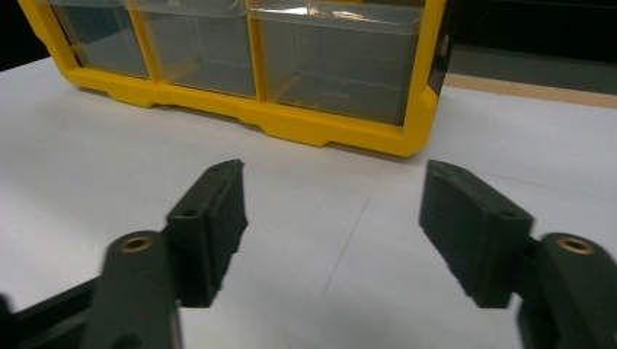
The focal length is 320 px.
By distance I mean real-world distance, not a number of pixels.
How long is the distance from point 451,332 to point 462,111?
0.723ft

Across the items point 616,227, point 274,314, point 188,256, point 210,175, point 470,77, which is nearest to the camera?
point 188,256

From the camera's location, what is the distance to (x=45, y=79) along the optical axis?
39.1 cm

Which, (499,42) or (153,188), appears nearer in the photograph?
(153,188)

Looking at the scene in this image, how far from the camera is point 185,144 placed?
0.266 m

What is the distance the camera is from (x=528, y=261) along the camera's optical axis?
70 millimetres

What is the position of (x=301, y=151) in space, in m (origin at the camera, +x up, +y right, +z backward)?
(0.018, -0.005, -0.253)

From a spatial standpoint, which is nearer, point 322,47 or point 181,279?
point 181,279

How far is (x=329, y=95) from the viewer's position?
237 mm

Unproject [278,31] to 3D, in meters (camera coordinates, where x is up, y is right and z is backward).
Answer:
(0.102, -0.021, -0.224)

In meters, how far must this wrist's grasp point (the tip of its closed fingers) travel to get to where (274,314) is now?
0.074

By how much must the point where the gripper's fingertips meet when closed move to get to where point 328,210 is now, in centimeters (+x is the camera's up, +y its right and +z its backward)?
(-1.6, 0.4, -8.9)

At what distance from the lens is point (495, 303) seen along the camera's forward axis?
77 millimetres

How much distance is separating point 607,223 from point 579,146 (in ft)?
0.288

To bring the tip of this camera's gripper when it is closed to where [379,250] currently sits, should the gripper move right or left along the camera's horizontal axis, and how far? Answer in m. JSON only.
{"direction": "right", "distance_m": 0.031}

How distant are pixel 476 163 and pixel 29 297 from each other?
0.282m

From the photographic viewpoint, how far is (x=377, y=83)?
0.216 metres

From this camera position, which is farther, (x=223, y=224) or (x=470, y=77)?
(x=470, y=77)

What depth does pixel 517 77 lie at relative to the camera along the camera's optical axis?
141.8 centimetres

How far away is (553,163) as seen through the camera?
230 millimetres

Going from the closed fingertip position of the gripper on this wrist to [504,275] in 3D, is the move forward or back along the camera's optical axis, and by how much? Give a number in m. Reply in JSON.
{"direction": "back", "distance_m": 0.037}

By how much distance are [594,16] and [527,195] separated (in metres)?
1.511

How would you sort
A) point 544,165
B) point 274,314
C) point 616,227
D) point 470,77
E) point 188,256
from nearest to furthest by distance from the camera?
point 188,256, point 274,314, point 616,227, point 544,165, point 470,77

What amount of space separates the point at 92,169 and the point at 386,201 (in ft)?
0.725

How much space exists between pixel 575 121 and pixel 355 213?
0.760ft

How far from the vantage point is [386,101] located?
220 mm

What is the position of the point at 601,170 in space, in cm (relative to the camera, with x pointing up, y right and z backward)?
(0.2, 20.7, -22.2)
